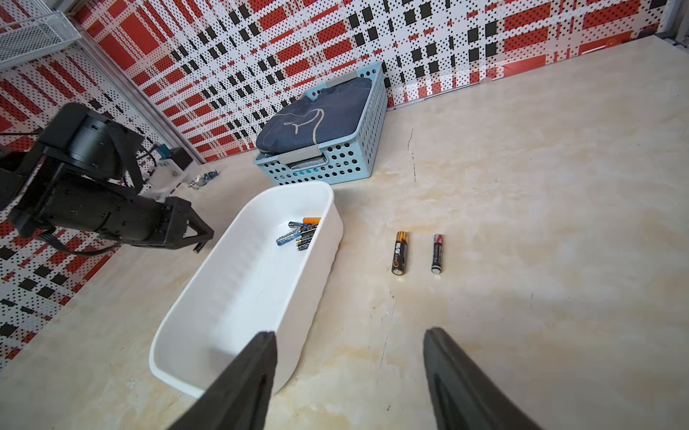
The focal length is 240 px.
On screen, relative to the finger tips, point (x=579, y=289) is higher.
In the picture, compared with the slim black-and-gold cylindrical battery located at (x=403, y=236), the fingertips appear lower.
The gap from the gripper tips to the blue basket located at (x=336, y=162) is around 0.327 m.
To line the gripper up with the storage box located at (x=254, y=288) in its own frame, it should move 0.131 m left and 0.152 m down.
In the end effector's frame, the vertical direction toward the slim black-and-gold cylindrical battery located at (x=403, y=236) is down.
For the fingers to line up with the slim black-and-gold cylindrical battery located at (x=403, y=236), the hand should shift 0.065 m right.
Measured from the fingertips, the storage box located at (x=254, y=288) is 0.278 m away.
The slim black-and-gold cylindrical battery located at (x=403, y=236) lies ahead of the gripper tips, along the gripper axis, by 0.182 m.
